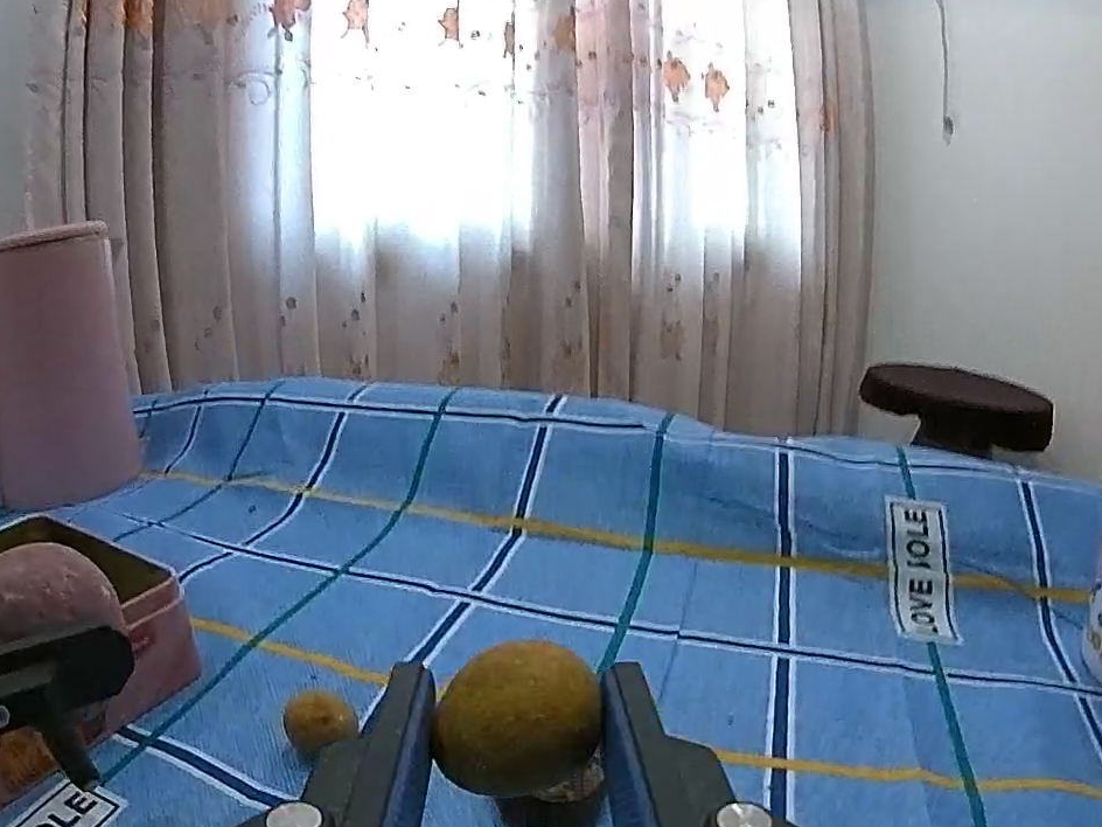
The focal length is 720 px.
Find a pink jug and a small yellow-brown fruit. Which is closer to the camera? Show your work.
Pink jug: at (57, 435), depth ≈ 47.0 cm
Small yellow-brown fruit: at (517, 718), depth ≈ 10.7 cm
Compare the depths: 10.7 < 47.0
Closer to the camera: small yellow-brown fruit
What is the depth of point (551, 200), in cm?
141.3
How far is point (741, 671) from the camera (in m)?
0.293
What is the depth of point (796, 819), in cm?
20.6
